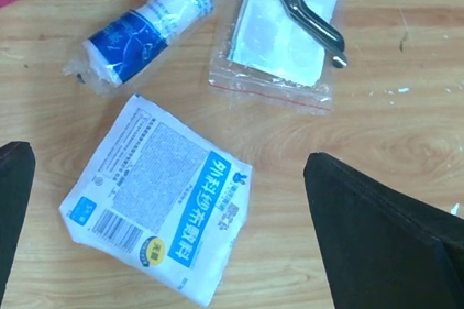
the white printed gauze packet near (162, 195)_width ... 10.7 cm.
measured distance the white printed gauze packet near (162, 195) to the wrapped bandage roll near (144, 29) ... 10.3 cm.
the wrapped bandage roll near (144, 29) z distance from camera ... 28.1 cm.
